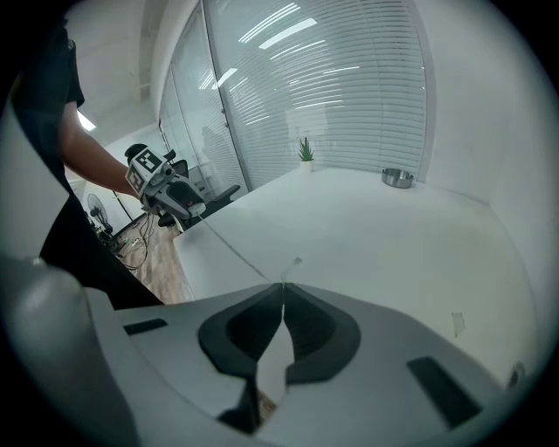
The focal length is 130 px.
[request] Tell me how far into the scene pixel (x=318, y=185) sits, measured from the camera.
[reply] 41 cm
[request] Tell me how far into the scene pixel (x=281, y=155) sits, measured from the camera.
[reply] 74 cm
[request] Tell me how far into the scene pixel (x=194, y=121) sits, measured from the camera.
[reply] 113 cm
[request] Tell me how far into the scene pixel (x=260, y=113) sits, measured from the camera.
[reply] 64 cm
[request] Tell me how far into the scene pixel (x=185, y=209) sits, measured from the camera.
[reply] 27 cm
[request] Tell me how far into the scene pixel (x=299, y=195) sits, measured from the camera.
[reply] 38 cm
